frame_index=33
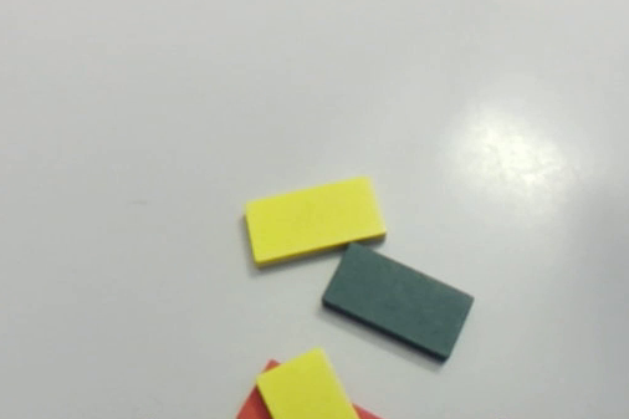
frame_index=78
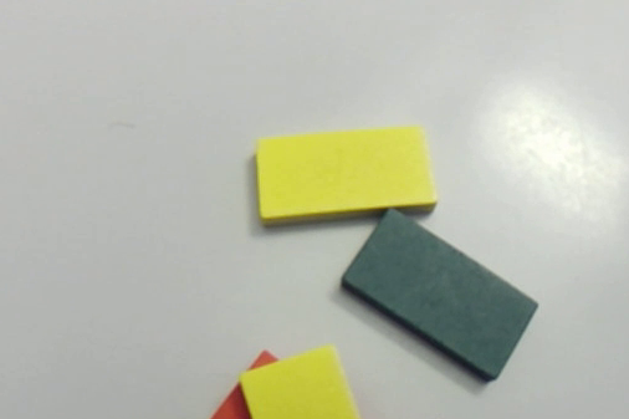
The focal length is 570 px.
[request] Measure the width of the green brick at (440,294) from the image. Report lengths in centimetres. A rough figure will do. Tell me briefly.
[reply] Probably around 2 centimetres.
